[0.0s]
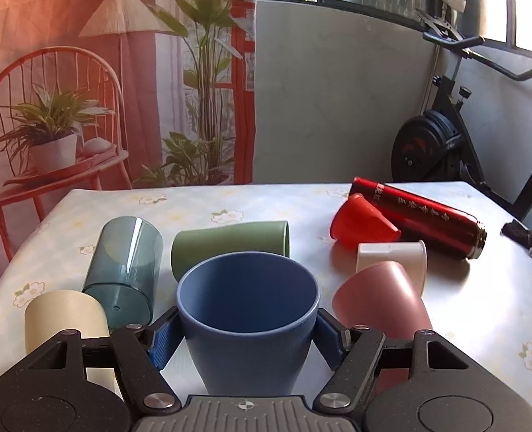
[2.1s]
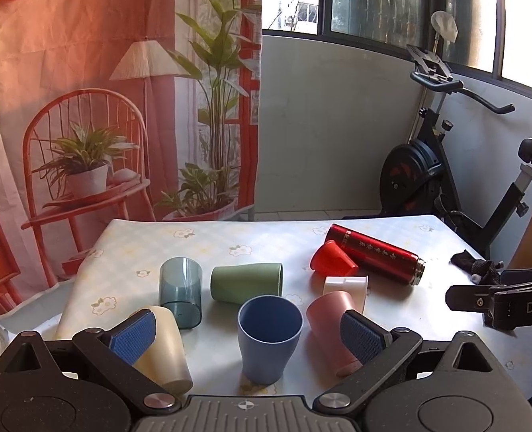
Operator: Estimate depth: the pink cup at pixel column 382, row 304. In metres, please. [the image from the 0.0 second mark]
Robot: Measured from the camera, the pink cup at pixel column 382, row 304 is 0.195 m away.
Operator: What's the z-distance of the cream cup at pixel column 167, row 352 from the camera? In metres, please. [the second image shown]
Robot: From where the picture was taken, the cream cup at pixel column 167, row 352 is about 0.306 m away.
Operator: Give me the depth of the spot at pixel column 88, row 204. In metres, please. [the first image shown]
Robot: In camera coordinates, the spot at pixel column 88, row 204 has a depth of 0.438 m.
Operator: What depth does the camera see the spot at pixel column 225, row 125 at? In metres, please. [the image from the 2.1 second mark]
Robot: Measured from the camera, the spot at pixel column 225, row 125 is 1.098 m away.
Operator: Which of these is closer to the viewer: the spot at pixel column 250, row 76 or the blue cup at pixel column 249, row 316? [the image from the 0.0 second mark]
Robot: Between the spot at pixel column 250, row 76 and the blue cup at pixel column 249, row 316, the one that comes first in depth is the blue cup at pixel column 249, row 316.
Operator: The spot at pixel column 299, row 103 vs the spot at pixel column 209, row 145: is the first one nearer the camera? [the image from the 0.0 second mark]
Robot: nope
